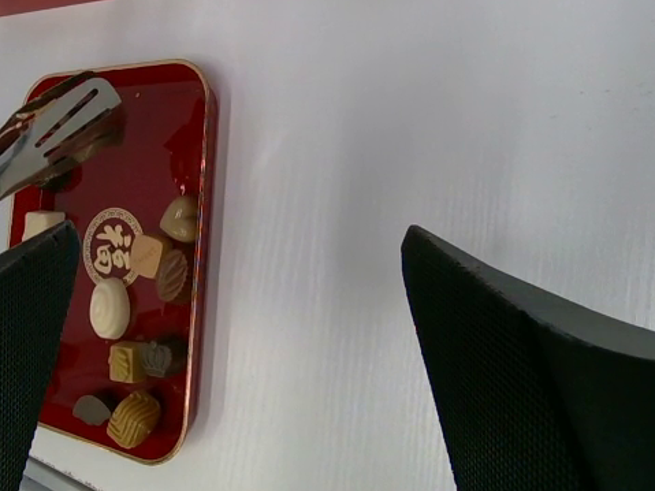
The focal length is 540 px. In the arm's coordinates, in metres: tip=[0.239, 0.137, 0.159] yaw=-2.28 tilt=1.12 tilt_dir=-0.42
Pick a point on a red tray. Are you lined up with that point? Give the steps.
Red tray: at (162, 160)
Going straight down, the gripper lands at: (386, 251)
Gap right in the picture ≈ -0.142 m
Gap up in the picture ≈ 0.059 m
Picture right, in the arm's axes = (cos(yaw), sin(yaw)) = (cos(-2.28), sin(-2.28)) = (-0.651, -0.759)
Picture up, in the arm's axes = (-sin(yaw), cos(yaw)) = (0.759, -0.651)
Move = gap right × picture right + gap up × picture up = -0.142 × (-0.651, -0.759) + 0.059 × (0.759, -0.651) = (0.137, 0.069) m
Target = tip + move = (0.239, 0.137) + (0.137, 0.069) = (0.376, 0.206) m
Length of the move = √(0.137² + 0.069²) = 0.153 m
Lined up (within 0.02 m)? 0.153 ≥ 0.02, so no
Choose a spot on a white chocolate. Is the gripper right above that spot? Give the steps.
White chocolate: at (111, 304)
Going straight down, the gripper lands at: (386, 251)
Gap right in the picture ≈ -0.172 m
Gap up in the picture ≈ -0.033 m
Picture right, in the arm's axes = (cos(yaw), sin(yaw)) = (cos(-2.28), sin(-2.28)) = (-0.651, -0.759)
Picture up, in the arm's axes = (-sin(yaw), cos(yaw)) = (0.759, -0.651)
Move = gap right × picture right + gap up × picture up = -0.172 × (-0.651, -0.759) + (-0.033) × (0.759, -0.651) = (0.087, 0.152) m
Target = tip + move = (0.239, 0.137) + (0.087, 0.152) = (0.326, 0.289) m
Length of the move = √(0.087² + 0.152²) = 0.175 m
Lined up (within 0.02 m)? 0.175 ≥ 0.02, so no
